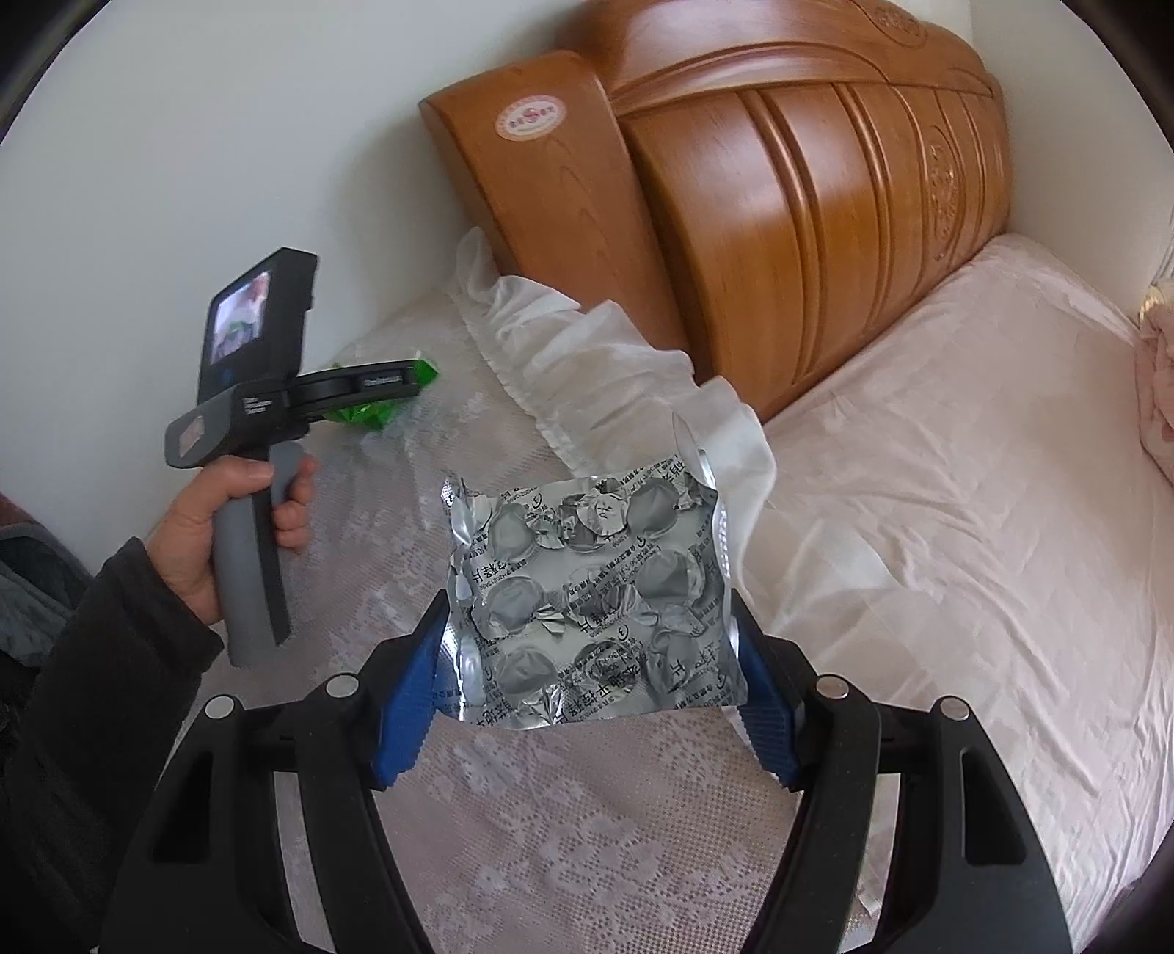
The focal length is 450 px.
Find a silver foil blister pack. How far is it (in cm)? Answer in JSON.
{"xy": [588, 591], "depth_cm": 10.2}
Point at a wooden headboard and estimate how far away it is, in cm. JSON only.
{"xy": [768, 177], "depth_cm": 35.5}
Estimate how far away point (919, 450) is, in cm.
50.2
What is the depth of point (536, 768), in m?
0.160
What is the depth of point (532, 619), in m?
0.101
